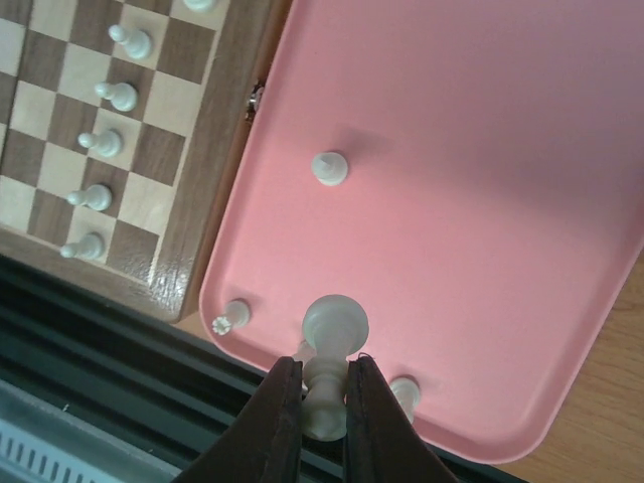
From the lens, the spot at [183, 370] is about 28.1 centimetres away.
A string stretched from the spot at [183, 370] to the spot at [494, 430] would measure 21.0 centimetres.
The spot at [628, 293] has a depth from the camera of 21.9 centimetres.
